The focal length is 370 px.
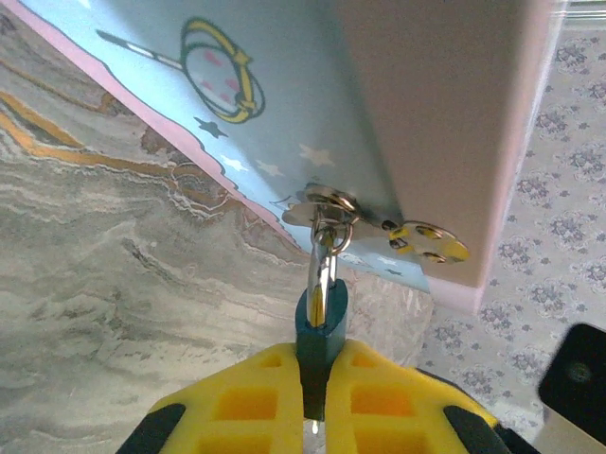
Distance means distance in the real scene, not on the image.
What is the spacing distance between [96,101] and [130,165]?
0.049ft

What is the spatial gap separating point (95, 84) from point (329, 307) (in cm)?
6.7

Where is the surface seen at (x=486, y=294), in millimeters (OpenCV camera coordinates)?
(312, 117, 645)

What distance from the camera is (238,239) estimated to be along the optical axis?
124 mm

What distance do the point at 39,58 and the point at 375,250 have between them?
0.286 feet

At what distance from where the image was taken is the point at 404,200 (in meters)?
0.071

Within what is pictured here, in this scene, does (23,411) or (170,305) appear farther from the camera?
(170,305)

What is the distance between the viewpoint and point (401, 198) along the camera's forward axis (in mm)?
71

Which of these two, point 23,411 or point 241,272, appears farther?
point 241,272

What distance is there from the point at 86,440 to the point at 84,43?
9.1 centimetres

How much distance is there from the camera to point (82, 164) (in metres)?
0.074

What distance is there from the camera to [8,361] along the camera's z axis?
72 mm

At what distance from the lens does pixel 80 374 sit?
0.281ft

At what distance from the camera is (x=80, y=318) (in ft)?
0.270

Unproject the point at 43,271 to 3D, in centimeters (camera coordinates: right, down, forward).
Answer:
(-5.3, 0.9, 7.3)

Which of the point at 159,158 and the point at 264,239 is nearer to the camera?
the point at 159,158

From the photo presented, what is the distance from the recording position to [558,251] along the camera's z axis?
0.608 metres
